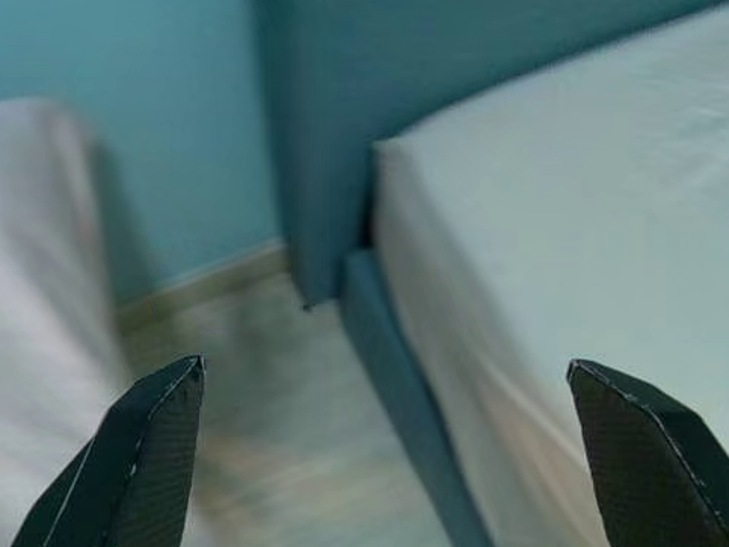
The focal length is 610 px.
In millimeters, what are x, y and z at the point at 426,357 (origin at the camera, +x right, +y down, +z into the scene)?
(58, 80, 591)

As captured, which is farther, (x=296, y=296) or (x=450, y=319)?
(x=296, y=296)

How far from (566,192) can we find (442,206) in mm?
102

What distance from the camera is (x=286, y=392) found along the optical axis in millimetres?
856

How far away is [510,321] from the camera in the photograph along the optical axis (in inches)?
17.69

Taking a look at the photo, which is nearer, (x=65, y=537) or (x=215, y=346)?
(x=65, y=537)

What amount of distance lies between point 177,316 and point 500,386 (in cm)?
57.9

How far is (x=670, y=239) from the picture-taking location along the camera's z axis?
48.8 centimetres

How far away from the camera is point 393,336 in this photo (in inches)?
27.06

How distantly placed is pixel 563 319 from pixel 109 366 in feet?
1.010

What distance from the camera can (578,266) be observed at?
0.470 meters

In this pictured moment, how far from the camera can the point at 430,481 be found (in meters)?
0.765

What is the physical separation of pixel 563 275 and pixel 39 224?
353 mm

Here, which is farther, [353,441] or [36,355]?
[353,441]

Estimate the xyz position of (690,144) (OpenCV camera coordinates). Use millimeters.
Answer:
(280, -111, 548)

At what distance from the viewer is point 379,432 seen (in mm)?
832

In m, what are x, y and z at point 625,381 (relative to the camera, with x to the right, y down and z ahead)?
(0.042, 0.017, 0.100)

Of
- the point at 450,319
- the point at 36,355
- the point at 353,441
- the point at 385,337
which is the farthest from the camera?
the point at 353,441

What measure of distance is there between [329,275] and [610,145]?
0.391m

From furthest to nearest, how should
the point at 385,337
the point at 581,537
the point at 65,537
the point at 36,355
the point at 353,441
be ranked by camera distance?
the point at 353,441
the point at 385,337
the point at 581,537
the point at 36,355
the point at 65,537

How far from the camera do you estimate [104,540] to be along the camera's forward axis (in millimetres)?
66

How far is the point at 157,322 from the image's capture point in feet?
2.904

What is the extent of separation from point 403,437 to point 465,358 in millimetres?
351
